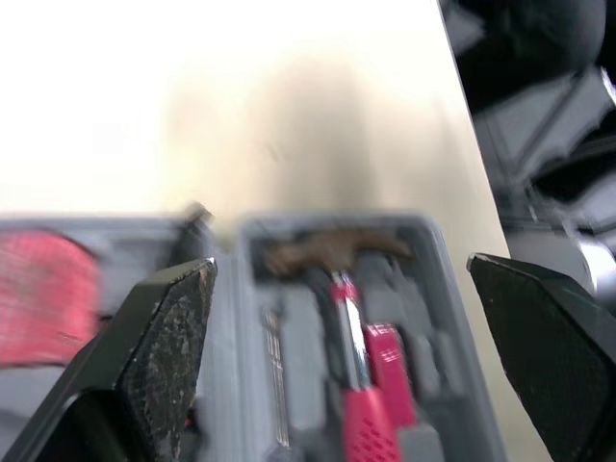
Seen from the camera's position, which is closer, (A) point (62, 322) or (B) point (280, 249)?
(A) point (62, 322)

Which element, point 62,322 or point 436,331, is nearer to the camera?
point 62,322

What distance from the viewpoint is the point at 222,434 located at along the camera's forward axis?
147mm

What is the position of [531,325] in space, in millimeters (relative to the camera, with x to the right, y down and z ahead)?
(44, 19, 75)

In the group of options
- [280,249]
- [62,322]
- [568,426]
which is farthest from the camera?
[280,249]

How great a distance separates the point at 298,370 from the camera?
16.5 centimetres

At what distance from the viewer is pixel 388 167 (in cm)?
23.8

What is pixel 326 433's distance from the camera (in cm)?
15.9

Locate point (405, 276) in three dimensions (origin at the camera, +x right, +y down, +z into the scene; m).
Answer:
(0.049, 0.023, 0.200)

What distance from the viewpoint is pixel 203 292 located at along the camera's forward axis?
0.299ft

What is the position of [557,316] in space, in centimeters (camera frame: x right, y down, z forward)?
(4.4, 1.5, 6.7)

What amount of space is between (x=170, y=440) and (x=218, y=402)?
8.9cm

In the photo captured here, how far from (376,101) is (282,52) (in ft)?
0.240

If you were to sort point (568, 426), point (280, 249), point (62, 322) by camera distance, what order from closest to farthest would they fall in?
point (568, 426)
point (62, 322)
point (280, 249)

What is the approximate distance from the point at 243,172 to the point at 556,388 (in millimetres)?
178

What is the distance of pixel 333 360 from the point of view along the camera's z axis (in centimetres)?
17.2

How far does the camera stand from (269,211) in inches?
8.12

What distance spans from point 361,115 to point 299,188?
0.074 m

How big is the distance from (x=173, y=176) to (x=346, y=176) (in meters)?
0.099

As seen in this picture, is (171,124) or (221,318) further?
(171,124)

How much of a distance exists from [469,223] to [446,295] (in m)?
0.056

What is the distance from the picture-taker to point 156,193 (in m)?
0.194

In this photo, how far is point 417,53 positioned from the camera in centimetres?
28.9
